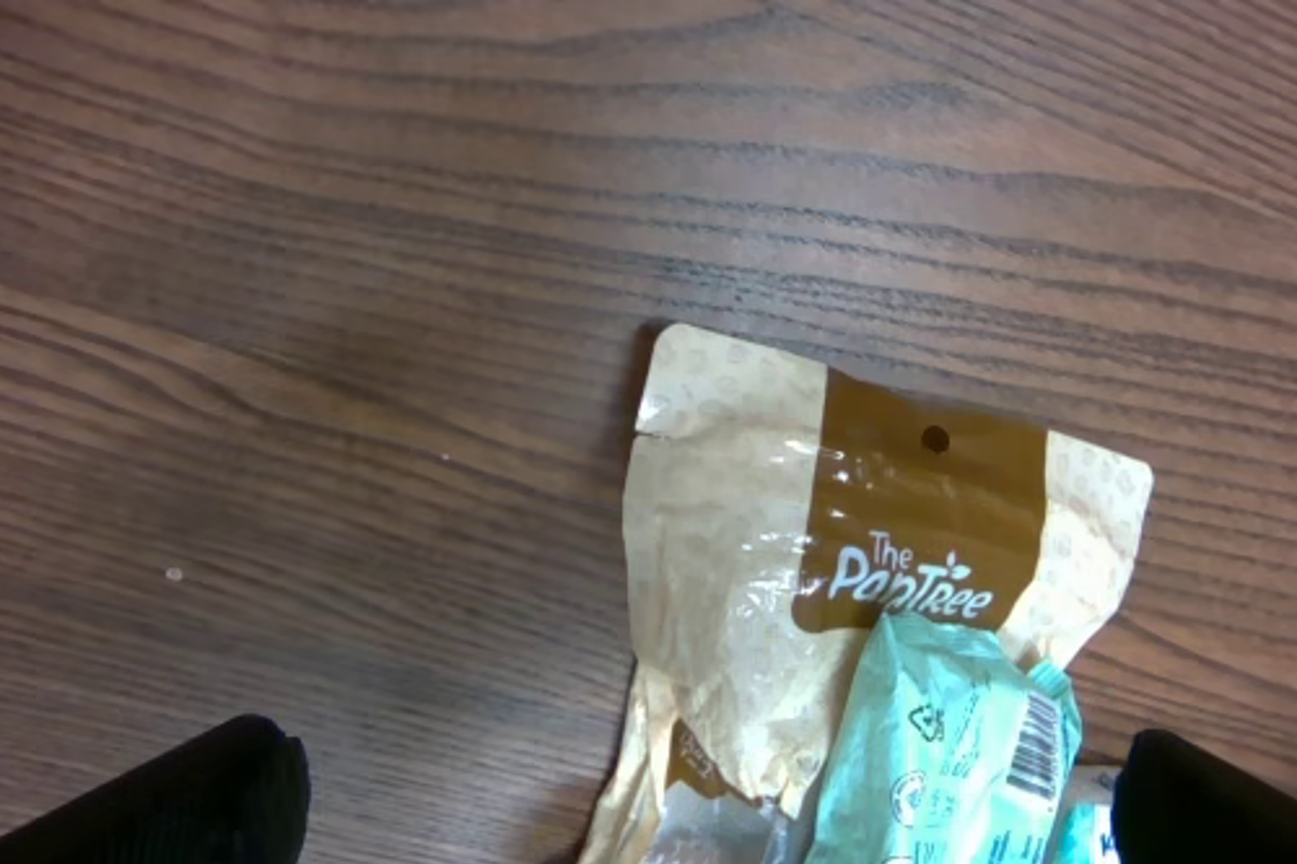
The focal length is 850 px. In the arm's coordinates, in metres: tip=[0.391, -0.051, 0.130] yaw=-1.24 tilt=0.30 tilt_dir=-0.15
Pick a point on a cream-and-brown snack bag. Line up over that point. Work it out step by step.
Cream-and-brown snack bag: pixel (841, 502)
Going straight down, the gripper lands at: (634, 528)
Offset right in the picture ≈ 0.049 m
Offset up in the picture ≈ 0.007 m
Picture right, in the arm's axes = (cos(yaw), sin(yaw)) = (cos(-1.24), sin(-1.24)) = (0.325, -0.946)
Picture up, in the arm's axes = (-sin(yaw), cos(yaw)) = (0.946, 0.325)
Move = offset right × picture right + offset up × picture up = 0.049 × (0.325, -0.946) + 0.007 × (0.946, 0.325) = (0.023, -0.044) m
New position = tip + move = (0.391, -0.051) + (0.023, -0.044) = (0.414, -0.095) m
Length of the move = √(0.023² + (-0.044)²) = 0.050 m
Lined up already (within 0.02 m)? 0.050 ≥ 0.02, so no
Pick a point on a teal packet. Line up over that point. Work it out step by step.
Teal packet: pixel (955, 743)
Going straight down, the gripper lands at: (634, 528)
Offset right in the picture ≈ 0.075 m
Offset up in the picture ≈ -0.050 m
Picture right, in the arm's axes = (cos(yaw), sin(yaw)) = (cos(-1.24), sin(-1.24)) = (0.325, -0.946)
Picture up, in the arm's axes = (-sin(yaw), cos(yaw)) = (0.946, 0.325)
Move = offset right × picture right + offset up × picture up = 0.075 × (0.325, -0.946) + (-0.050) × (0.946, 0.325) = (-0.023, -0.087) m
New position = tip + move = (0.391, -0.051) + (-0.023, -0.087) = (0.368, -0.138) m
Length of the move = √((-0.023)² + (-0.087)²) = 0.090 m
Lined up already (within 0.02 m)? 0.090 ≥ 0.02, so no
